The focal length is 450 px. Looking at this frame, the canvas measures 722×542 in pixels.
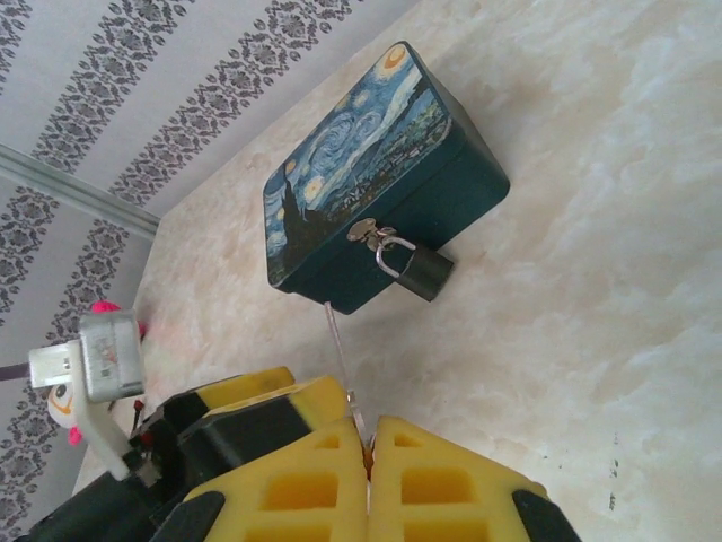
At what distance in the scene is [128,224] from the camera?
915 mm

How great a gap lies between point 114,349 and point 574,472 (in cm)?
22.7

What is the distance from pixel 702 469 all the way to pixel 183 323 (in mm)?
588

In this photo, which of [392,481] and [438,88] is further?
[438,88]

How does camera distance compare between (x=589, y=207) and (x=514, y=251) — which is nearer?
(x=589, y=207)

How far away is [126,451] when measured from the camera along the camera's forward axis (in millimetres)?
215

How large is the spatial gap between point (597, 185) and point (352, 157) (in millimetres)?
157

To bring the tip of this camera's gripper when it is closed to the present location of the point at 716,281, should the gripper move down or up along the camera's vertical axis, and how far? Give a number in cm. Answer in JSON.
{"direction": "up", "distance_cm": 3.3}

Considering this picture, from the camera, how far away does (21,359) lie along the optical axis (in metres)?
0.735

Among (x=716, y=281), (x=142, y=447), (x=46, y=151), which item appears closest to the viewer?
(x=716, y=281)

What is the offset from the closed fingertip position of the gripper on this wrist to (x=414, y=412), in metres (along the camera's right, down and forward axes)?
(0.034, 0.053, 0.193)

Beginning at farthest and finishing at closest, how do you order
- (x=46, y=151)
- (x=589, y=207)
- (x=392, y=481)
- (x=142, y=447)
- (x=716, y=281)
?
1. (x=46, y=151)
2. (x=589, y=207)
3. (x=142, y=447)
4. (x=716, y=281)
5. (x=392, y=481)

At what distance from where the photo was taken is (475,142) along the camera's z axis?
27.6 cm

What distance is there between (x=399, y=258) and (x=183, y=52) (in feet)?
1.584

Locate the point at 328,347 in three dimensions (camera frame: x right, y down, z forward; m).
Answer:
(-0.027, 0.060, 0.372)

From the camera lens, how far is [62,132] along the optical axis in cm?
73.8

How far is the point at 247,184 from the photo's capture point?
64.3cm

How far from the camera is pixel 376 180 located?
28.2 cm

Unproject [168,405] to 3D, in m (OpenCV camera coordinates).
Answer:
(-0.120, 0.081, 0.275)

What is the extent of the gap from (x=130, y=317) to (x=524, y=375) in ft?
0.685

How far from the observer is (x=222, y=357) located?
49.9 cm

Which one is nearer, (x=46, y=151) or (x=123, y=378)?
(x=123, y=378)

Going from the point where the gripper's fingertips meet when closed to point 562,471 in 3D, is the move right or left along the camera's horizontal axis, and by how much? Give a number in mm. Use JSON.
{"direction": "right", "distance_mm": 96}

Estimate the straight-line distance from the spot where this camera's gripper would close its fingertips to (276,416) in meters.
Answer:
0.103

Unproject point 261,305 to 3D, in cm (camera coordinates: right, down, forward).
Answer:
(-10.8, 3.2, 48.0)

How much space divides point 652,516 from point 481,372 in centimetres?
10.4

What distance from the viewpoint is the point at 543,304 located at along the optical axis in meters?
0.251
